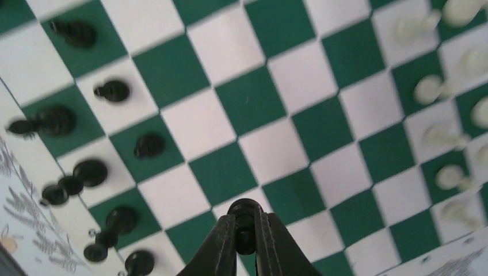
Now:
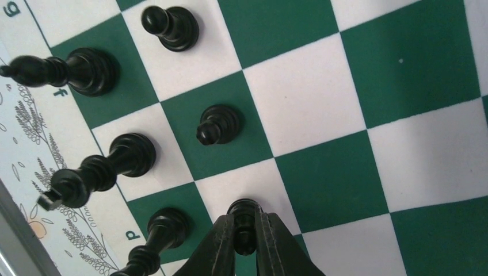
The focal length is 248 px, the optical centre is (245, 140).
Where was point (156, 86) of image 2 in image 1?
[103, 126]
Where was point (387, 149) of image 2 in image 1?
[251, 149]
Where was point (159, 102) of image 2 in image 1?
[107, 136]
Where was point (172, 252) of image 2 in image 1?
[125, 238]
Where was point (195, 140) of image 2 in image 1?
[134, 158]
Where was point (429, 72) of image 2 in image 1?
[263, 105]
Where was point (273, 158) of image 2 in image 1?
[186, 163]
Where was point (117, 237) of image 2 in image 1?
[81, 236]
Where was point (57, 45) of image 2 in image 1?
[25, 104]
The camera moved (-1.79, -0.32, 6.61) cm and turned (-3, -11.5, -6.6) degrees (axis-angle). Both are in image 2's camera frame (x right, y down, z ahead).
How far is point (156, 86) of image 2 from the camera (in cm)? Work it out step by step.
Match in image 1: (103, 126)
Lens distortion: small
With the camera's turn undone = (103, 126) rotated by (3, 11.5, 6.6) degrees = (165, 102)
Disparity in y = 102 - 86 = 16 px
Pixels from centre = 102 - 140 = -38 px
Depth = (focal length * move down - pixels from centre * move ahead) / disparity = (248 * (-0.32) - (-38) * 6.61) / 16 = (-79.36 - (-251.18)) / 16 = 171.82 / 16 = 10.7 cm
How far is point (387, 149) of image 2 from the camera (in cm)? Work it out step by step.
Match in image 1: (251, 149)
Lens distortion: small
With the camera's turn undone = (251, 149) rotated by (3, 11.5, 6.6) degrees = (301, 140)
Disparity in x = 301 - 387 = -86 px
Pixels from centre = 301 - 245 = 56 px
Depth = (focal length * move right - pixels from centre * move ahead) / disparity = (248 * (-1.79) - 56 * 6.61) / (-86) = (-443.92 - 370.16) / (-86) = -814.08 / (-86) = 9.5 cm
